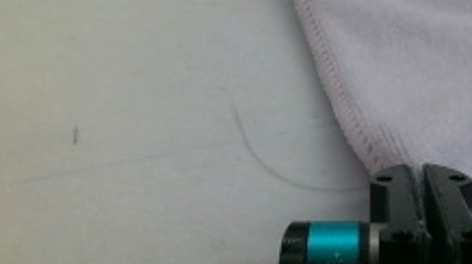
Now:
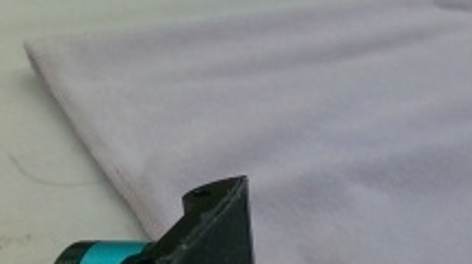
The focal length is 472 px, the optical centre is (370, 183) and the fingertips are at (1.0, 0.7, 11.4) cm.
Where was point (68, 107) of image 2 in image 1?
[312, 28]
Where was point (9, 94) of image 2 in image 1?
out of view
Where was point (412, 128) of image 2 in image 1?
out of view
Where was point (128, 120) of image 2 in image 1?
[391, 63]
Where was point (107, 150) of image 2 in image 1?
[356, 107]
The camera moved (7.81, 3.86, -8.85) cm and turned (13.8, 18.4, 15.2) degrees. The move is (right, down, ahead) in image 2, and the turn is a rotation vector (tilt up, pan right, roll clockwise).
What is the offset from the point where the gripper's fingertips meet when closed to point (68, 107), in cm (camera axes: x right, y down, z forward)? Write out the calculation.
Match in image 1: (312, 28)
Lens distortion: small
With the camera's turn undone = (312, 28) rotated by (-13.8, -18.4, -15.2) degrees = (126, 179)
Parallax in y = 179 - 107 = 72 px
Pixels from centre = 179 - 183 = -4 px
Depth = (focal length · move down - pixels from centre · move ahead) / parallax = (472 · 3.86 - (-4) · (-8.85)) / 72 = (1821.92 - 35.4) / 72 = 1786.52 / 72 = 24.8 cm
Right of the camera ≈ -16.1 cm
Down from the camera ≈ -4.1 cm
From the fingertips = (right, down, depth) - fingertips = (-16.1, -4.1, 24.8) - (1.0, 0.7, 11.4) = (-17.1, -4.8, 13.4) cm
Would the fingertips close on that exact spot? no
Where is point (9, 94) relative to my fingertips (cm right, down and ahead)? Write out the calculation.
Match in image 1: out of view, so can't triangulate
Estimated depth ≈ 24.0 cm
Right of the camera ≈ -18.6 cm
Down from the camera ≈ -4.6 cm
From the fingertips = (right, down, depth) - fingertips = (-18.6, -4.6, 24.0) - (1.0, 0.7, 11.4) = (-19.6, -5.3, 12.6) cm
Would the fingertips close on that exact spot? no
